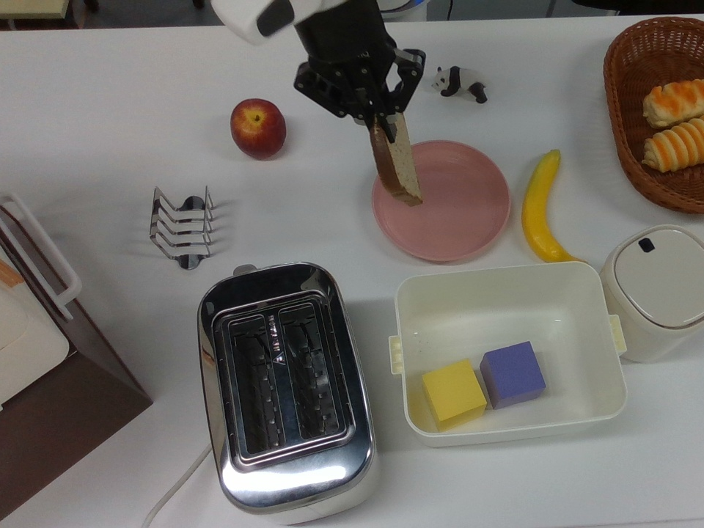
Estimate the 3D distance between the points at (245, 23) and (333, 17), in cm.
7.4
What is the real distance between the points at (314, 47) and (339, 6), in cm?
4.3
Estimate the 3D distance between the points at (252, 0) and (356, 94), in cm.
15.6
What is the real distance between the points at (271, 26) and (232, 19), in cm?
3.0
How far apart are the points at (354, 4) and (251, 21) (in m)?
0.090
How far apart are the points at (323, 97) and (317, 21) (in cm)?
11.2
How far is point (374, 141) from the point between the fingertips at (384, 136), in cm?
1.4
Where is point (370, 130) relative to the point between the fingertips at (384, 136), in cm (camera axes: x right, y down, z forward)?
-1.3, -0.2, -2.1
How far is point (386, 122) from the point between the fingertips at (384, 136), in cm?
2.9
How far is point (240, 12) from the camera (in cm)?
49.8
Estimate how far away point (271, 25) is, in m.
0.506
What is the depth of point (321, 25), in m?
0.538
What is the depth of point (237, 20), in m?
0.499
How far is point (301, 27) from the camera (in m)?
0.551
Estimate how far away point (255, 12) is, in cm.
49.2
